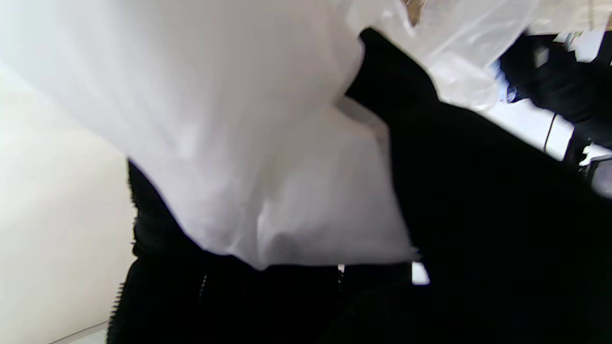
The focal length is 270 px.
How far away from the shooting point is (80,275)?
45.1 cm

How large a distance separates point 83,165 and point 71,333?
0.313 metres

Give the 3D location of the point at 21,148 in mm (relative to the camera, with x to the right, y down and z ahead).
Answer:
(-400, -33, 359)

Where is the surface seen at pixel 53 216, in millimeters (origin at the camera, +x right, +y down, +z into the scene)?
(-397, 70, 406)

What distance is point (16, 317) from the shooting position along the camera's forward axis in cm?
40.4

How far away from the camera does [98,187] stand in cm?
44.2

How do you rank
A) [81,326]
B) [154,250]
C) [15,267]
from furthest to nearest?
[81,326], [15,267], [154,250]

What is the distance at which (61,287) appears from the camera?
436 mm

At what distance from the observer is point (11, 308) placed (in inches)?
15.65

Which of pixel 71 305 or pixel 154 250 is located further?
pixel 71 305

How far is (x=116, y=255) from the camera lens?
19.06 inches

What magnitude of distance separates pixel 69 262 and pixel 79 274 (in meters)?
0.030

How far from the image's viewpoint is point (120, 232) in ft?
1.576

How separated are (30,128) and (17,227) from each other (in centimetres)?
15.0

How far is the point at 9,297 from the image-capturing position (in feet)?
1.285

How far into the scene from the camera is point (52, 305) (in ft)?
1.422

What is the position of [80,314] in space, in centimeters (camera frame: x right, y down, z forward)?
(-40.6, 25.6, 46.5)

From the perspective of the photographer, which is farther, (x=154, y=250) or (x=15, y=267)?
(x=15, y=267)

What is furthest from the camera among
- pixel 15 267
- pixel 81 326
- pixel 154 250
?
pixel 81 326

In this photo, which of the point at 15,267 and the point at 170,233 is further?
the point at 15,267

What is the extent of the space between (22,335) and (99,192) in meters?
0.261

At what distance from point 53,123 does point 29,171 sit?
76mm

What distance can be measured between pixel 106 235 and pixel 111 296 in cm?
12.6
